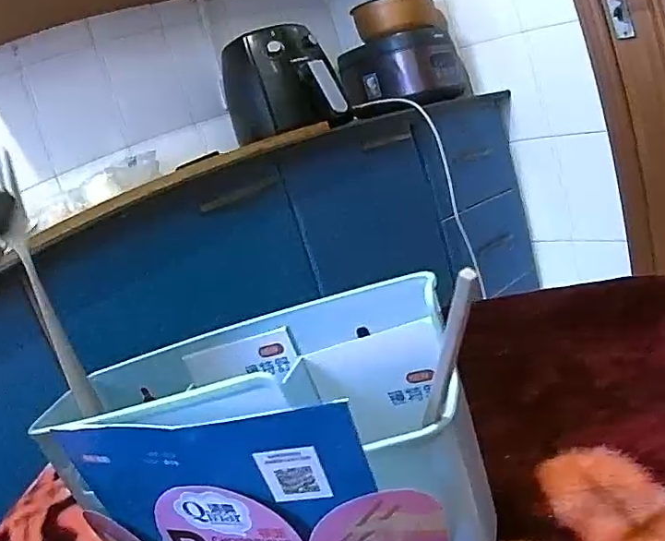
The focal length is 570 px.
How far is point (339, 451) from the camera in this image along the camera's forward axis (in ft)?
0.527

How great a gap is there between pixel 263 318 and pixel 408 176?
39.60 inches

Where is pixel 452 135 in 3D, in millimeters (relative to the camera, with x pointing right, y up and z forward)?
(274, 333, 1314)

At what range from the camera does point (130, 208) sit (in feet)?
2.617

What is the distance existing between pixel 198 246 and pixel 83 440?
0.707m

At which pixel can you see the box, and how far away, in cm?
(425,529), 18.0 cm

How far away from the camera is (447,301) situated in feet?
4.214

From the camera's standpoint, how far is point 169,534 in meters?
0.195

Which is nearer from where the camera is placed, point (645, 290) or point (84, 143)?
point (645, 290)

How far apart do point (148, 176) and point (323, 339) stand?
1.021 metres

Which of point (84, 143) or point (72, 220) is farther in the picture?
point (84, 143)

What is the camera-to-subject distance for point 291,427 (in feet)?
0.519

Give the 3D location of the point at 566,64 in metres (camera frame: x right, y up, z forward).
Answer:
(0.564, 0.560, 1.296)

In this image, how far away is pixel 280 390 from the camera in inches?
6.98

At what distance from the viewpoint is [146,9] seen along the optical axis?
134.0 centimetres

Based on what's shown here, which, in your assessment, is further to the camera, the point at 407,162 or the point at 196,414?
the point at 407,162

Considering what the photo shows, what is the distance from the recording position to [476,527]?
194 millimetres

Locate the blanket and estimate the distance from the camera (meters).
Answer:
[656, 381], 0.284 meters

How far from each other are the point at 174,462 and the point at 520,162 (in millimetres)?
1485

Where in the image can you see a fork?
(40,289)
